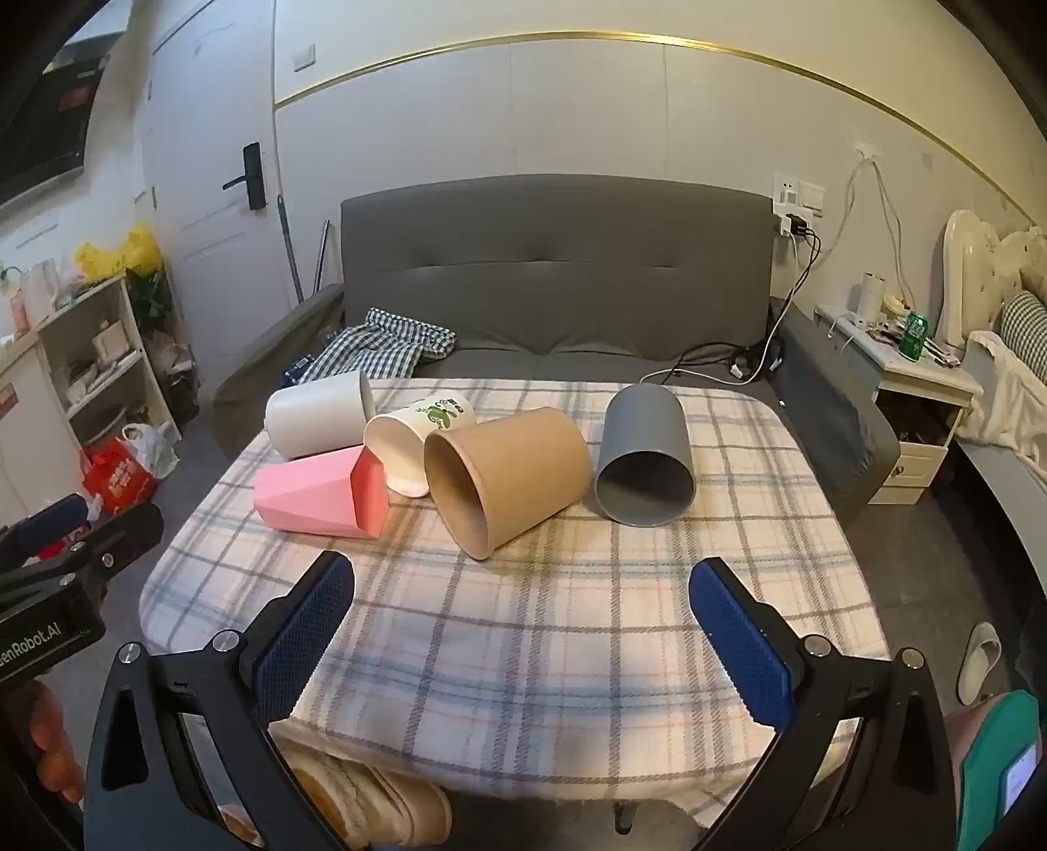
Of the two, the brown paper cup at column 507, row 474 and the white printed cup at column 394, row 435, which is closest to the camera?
brown paper cup

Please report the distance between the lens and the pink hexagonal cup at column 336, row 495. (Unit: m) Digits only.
0.246

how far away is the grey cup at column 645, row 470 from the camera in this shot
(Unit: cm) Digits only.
32.1

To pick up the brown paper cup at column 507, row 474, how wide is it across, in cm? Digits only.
7.2

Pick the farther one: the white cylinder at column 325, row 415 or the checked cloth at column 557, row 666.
white cylinder

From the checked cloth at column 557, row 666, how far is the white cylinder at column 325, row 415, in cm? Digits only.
28.1

